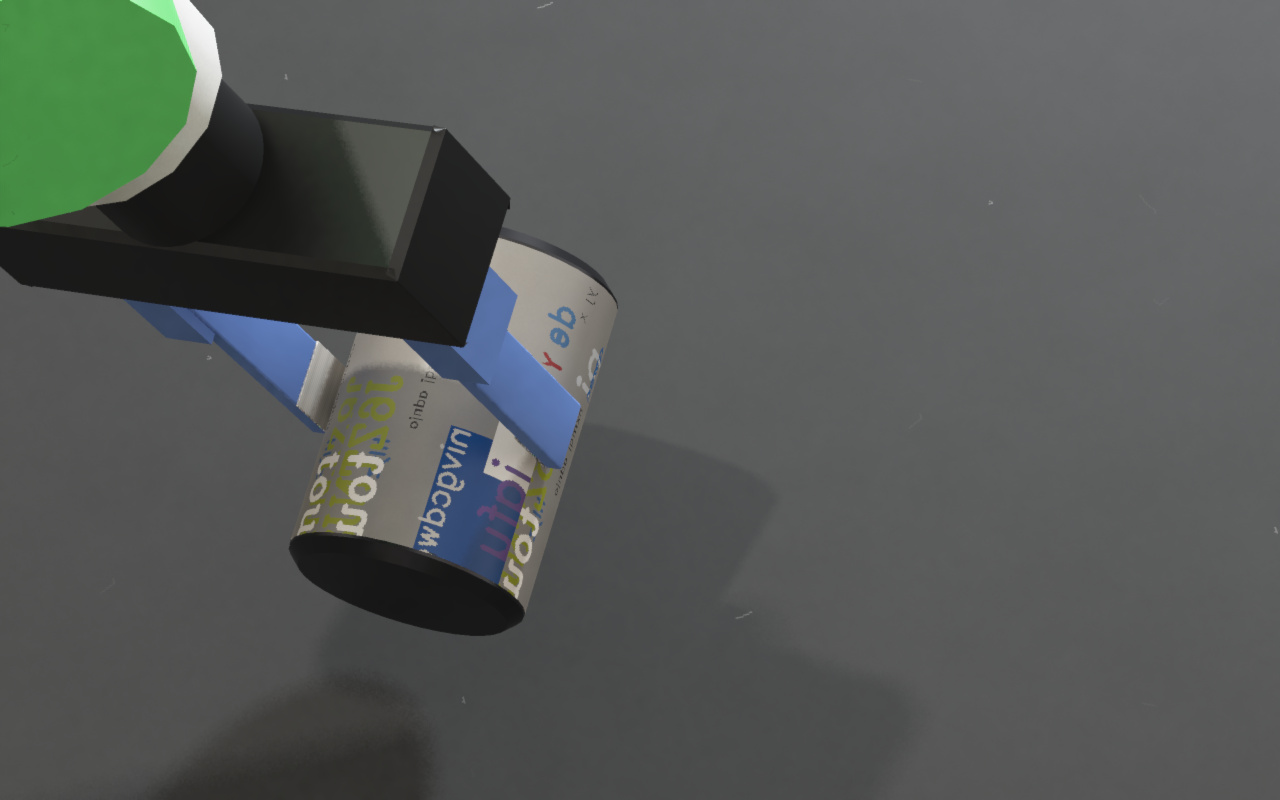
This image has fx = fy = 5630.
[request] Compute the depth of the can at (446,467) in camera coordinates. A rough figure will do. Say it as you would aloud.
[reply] five feet
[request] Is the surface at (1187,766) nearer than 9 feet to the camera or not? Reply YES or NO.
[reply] YES
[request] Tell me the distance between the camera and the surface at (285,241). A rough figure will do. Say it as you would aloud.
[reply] five feet
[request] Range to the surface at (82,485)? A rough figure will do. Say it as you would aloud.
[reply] six feet
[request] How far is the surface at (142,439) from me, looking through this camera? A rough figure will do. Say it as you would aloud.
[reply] six feet
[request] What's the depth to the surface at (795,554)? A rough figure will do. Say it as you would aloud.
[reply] six feet
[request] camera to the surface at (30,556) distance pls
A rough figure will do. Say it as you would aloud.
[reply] six feet
